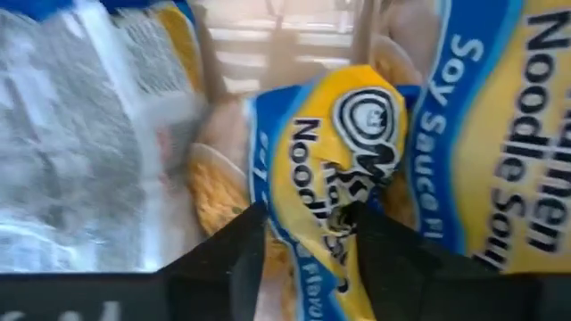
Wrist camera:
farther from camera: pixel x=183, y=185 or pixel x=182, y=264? pixel x=183, y=185
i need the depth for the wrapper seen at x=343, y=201 92 mm
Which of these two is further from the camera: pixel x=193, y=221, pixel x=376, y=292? pixel x=193, y=221
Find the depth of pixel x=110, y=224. 102 mm
